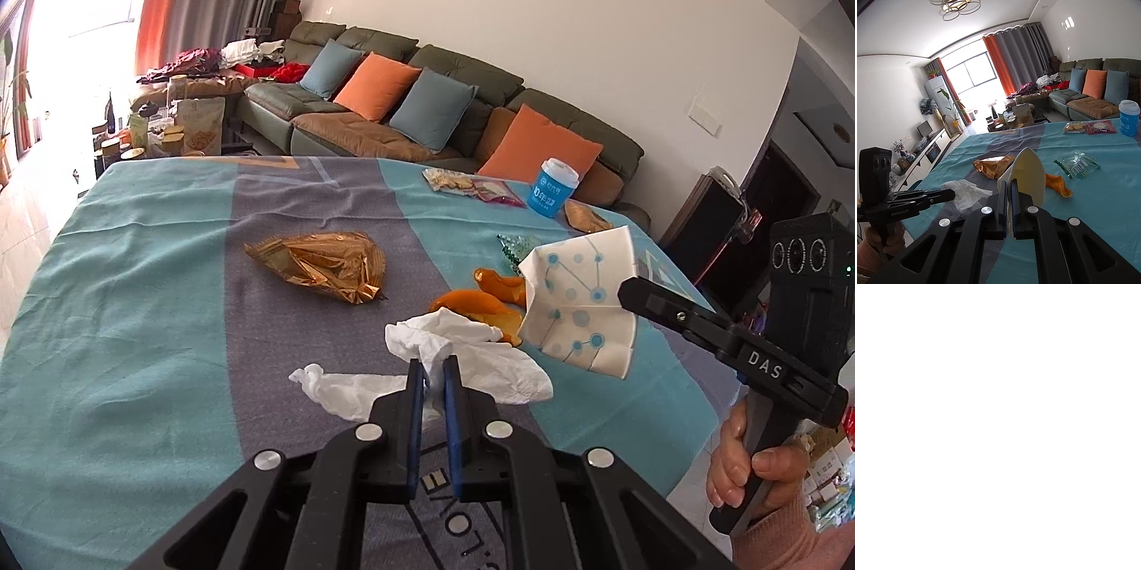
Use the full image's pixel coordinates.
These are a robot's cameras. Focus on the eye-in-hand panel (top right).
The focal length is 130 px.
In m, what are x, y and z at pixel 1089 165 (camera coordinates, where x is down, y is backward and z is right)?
(0.038, -0.189, 0.154)

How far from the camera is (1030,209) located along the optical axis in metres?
0.07

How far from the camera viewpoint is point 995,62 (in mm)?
3210

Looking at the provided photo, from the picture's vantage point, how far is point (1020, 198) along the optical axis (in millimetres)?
89

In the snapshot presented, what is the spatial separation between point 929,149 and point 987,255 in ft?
8.04

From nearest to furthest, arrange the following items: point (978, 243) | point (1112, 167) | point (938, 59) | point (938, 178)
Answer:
point (978, 243) → point (1112, 167) → point (938, 178) → point (938, 59)

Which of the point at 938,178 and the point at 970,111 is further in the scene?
the point at 970,111

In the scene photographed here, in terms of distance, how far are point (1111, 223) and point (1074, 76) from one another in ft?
7.47

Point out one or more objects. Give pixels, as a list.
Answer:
- blue lidded cup (1129, 120)

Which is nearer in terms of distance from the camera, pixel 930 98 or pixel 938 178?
pixel 938 178

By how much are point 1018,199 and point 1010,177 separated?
3.0 cm

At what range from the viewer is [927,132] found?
2.68 meters

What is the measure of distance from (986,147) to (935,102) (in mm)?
3233

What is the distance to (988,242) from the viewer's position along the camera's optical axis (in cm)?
15.6

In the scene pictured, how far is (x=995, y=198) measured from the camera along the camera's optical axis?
9.2cm

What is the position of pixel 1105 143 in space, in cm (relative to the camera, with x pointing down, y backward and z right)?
(-0.1, -22.8, 23.2)

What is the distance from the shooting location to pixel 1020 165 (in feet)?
0.40

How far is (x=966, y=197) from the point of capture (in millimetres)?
185
